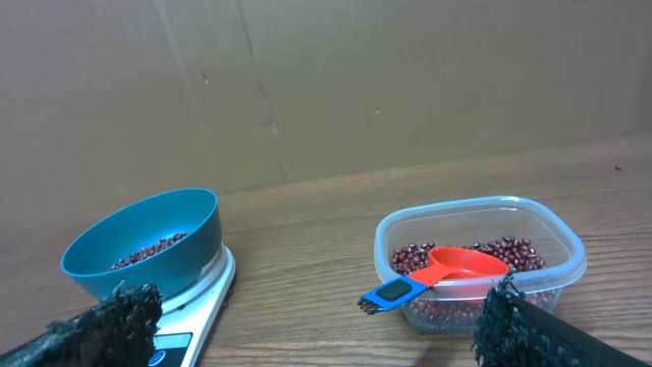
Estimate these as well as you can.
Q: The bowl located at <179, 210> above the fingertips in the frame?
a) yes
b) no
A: a
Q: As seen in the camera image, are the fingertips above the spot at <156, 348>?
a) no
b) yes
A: b
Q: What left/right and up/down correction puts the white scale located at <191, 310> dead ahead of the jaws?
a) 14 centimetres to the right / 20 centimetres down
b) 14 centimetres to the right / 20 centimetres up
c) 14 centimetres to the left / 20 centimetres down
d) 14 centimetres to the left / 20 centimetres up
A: c
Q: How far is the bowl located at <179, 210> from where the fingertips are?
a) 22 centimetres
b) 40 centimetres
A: b
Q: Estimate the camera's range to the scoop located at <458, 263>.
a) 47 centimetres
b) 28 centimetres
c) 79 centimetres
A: b
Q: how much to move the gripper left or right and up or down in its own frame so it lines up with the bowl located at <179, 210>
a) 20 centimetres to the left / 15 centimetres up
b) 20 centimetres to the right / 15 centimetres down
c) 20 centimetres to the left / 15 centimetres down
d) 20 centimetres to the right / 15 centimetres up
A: c
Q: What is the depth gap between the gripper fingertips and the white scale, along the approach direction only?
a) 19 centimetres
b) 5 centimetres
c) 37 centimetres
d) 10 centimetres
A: a
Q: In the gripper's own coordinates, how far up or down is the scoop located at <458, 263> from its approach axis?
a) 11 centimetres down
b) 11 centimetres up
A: a
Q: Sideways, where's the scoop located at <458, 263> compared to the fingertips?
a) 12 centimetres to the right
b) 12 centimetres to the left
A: a
